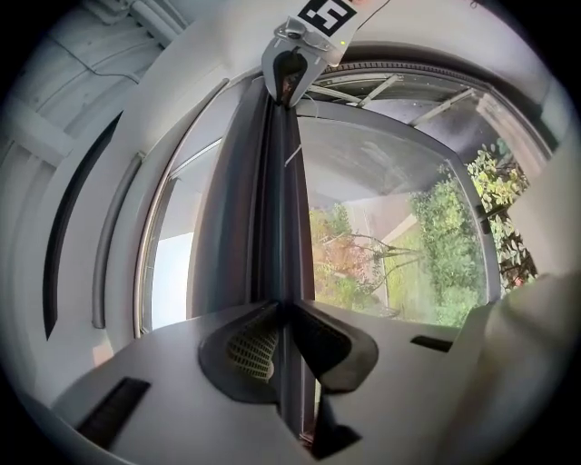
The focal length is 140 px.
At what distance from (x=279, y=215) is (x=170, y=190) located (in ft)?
2.491

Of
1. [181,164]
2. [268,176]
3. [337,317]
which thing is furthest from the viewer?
[181,164]

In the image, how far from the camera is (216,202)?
0.119m

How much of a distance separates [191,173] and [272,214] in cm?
66.3

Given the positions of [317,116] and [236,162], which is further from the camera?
[317,116]

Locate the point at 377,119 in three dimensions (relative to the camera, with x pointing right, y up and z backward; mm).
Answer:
(273, 351, -312)

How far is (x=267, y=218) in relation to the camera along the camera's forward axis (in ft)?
0.413

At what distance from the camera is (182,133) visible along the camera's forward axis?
14.7 cm

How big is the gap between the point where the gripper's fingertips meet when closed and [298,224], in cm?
6.3

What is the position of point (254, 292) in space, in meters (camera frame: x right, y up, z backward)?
(-0.029, -0.051, -0.109)

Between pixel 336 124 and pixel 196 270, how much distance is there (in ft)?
1.604

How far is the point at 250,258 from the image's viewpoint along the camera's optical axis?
11.4 cm

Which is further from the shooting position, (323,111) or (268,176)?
(323,111)

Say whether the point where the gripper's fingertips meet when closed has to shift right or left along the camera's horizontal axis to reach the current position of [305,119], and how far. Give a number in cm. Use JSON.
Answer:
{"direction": "right", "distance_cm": 3.9}

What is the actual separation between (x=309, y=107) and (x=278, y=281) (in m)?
0.435

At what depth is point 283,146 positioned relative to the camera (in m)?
0.144

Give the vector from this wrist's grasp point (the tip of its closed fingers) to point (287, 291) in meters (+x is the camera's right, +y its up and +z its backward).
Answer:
(-0.010, 0.004, -0.001)

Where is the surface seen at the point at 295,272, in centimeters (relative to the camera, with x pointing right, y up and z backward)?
(0.5, -3.5, -11.8)

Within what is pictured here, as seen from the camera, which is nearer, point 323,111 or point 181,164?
point 323,111

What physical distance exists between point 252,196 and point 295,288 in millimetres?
93

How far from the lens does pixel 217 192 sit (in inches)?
4.77

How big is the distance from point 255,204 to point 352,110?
42.9cm

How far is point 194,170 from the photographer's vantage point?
20.65 inches

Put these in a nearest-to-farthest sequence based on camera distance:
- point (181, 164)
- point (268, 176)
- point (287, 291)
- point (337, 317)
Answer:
point (337, 317)
point (287, 291)
point (268, 176)
point (181, 164)

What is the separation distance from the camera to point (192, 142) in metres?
0.399

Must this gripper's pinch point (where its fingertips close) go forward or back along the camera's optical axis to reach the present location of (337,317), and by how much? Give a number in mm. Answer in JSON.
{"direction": "back", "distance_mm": 40}

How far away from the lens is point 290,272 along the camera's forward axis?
117mm
